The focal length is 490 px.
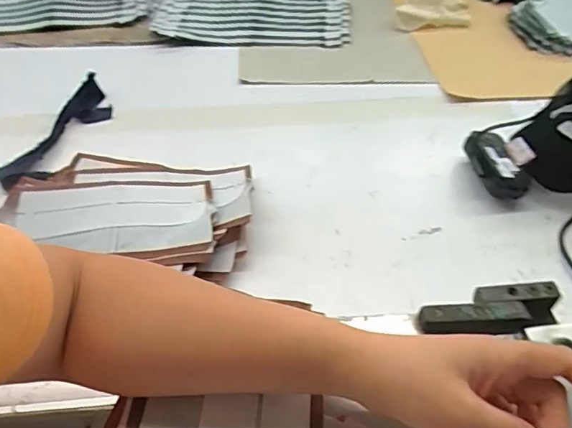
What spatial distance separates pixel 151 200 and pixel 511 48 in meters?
0.694

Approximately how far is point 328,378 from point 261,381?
1.71 inches

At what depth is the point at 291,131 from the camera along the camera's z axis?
717mm

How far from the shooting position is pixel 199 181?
623mm

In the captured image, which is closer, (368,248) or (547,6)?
(368,248)

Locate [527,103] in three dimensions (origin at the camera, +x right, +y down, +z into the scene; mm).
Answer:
(364, -167, 760)

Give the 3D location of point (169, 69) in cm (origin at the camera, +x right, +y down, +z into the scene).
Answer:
(-20.4, -25.4, 86.1)

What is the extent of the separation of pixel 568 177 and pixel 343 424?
46.8cm

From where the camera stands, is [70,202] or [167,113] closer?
[70,202]

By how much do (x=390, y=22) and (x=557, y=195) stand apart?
0.470 meters

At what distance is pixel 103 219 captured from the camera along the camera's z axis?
0.555 meters

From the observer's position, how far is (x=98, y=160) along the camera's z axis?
0.638 m

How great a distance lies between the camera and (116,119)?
739mm

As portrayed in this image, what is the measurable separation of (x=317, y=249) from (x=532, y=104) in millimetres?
427

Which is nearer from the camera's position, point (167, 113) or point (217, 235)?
point (217, 235)

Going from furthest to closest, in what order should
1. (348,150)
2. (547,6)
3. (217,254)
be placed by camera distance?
(547,6) > (348,150) > (217,254)

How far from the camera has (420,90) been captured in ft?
2.675

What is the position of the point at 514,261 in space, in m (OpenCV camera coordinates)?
(0.264, 0.056, 0.580)

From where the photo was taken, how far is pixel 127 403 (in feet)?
1.037

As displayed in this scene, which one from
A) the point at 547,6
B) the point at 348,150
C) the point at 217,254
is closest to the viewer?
the point at 217,254

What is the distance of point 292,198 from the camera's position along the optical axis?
0.643 meters

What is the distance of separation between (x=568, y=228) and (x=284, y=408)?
457 millimetres

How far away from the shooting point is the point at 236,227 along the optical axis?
0.559 metres
